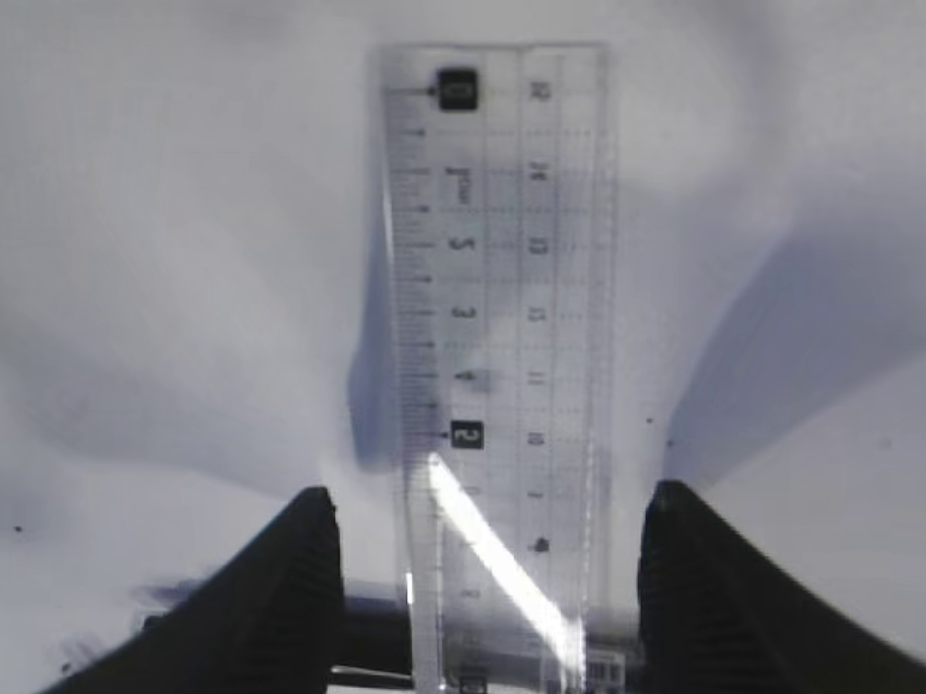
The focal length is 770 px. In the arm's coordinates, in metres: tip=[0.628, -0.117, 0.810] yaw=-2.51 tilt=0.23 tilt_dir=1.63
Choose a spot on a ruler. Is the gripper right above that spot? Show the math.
Ruler: pixel (497, 137)
Where the gripper would land: (489, 467)
Error right in the picture ≈ 0.000 m
Error up in the picture ≈ 0.054 m
Picture right, in the arm's axes = (cos(yaw), sin(yaw)) = (cos(-2.51), sin(-2.51)) = (-0.807, -0.590)
Picture up, in the arm's axes = (-sin(yaw), cos(yaw)) = (0.590, -0.807)
Move = error right * picture right + error up * picture up = 0.000 * (-0.807, -0.590) + 0.054 * (0.590, -0.807) = (0.032, -0.044) m
Goal = tip + move = (0.628, -0.117) + (0.032, -0.044) = (0.660, -0.161) m
Distance to move = sqrt(0.032^2 + (-0.044)^2) = 0.054 m
Lined up (within 0.02 m)? 0.054 >= 0.02, so no
